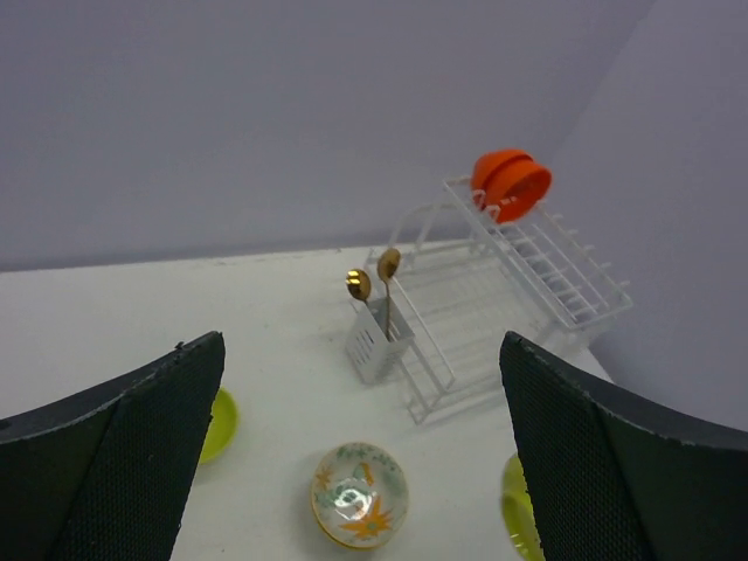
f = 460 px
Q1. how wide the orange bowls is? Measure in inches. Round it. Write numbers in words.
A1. three inches

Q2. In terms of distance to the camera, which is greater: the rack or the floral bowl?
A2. the rack

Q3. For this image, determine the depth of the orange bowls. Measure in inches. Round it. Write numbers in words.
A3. twenty-six inches

